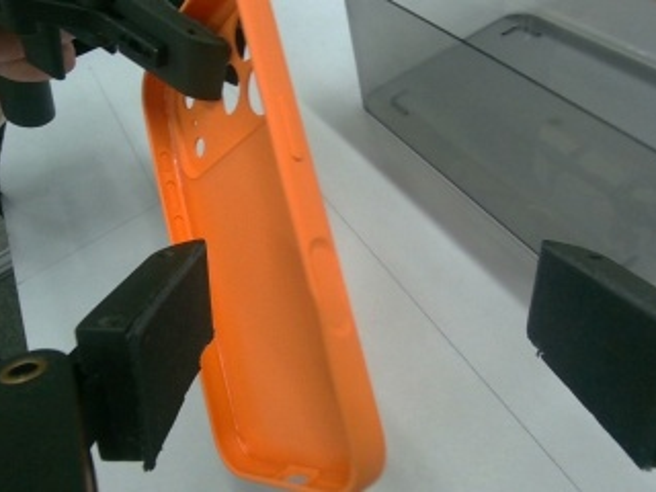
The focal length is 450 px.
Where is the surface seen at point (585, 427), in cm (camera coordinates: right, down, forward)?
(11.0, 7.8, 18.9)

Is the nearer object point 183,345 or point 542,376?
point 183,345

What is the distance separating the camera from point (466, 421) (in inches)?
7.85

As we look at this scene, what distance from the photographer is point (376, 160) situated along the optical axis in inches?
11.68

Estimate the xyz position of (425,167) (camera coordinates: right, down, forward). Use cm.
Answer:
(6.2, -5.1, 28.5)

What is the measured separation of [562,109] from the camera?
0.16 m

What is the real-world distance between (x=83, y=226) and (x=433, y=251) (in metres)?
0.24

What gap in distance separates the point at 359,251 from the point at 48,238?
0.22m

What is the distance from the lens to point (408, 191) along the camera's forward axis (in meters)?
0.28

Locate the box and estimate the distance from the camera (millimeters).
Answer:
[593,132], 157 millimeters

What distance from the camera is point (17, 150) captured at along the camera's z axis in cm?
37.4

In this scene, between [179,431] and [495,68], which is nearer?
[495,68]

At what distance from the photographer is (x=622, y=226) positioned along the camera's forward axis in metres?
0.17

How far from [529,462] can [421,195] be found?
0.15 m

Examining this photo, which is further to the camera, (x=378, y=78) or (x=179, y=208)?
(x=378, y=78)

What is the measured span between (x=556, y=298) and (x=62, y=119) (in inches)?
16.77

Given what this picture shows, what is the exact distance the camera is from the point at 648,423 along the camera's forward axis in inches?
2.69

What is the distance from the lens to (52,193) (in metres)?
0.34
